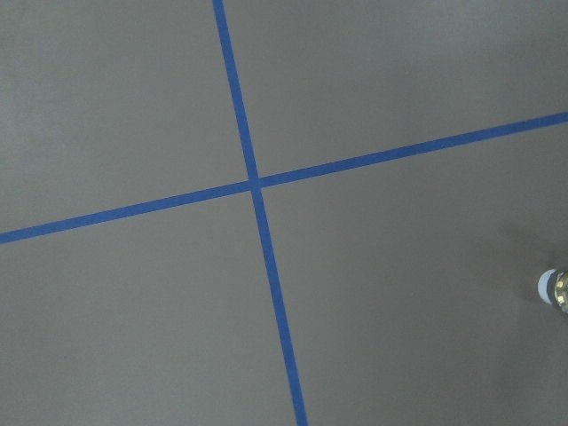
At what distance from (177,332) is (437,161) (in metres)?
0.30

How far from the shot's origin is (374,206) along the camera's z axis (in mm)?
400

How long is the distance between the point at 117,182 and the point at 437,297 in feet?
1.08

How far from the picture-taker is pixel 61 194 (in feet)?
1.33

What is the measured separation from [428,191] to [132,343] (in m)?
0.32

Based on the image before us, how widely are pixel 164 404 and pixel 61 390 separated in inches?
3.94

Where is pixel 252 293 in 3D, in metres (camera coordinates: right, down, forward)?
(-0.030, 0.076, 0.397)

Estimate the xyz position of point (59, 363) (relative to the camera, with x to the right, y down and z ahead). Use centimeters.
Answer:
(-21.5, 14.3, 39.5)

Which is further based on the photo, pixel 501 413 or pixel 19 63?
pixel 19 63

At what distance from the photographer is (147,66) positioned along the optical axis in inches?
16.22

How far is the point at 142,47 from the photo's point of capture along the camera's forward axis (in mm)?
413

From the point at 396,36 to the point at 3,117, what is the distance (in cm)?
40.1

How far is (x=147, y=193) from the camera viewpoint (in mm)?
404

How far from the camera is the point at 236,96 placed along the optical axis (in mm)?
409

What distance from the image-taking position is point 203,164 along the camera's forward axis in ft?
1.33

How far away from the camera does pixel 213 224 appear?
1.316 feet

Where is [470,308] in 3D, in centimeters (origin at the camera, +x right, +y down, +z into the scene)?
(17.8, 9.0, 39.3)

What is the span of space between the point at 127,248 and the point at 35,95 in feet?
0.60

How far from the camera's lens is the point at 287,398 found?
390 millimetres
